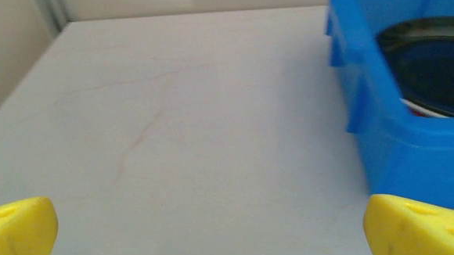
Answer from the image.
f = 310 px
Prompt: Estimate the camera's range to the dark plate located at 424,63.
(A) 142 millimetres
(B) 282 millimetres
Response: B

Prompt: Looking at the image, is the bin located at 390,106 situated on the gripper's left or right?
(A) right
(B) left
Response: A

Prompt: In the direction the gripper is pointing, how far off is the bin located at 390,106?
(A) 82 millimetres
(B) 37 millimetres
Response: A

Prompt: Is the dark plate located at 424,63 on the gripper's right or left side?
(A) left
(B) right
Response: B

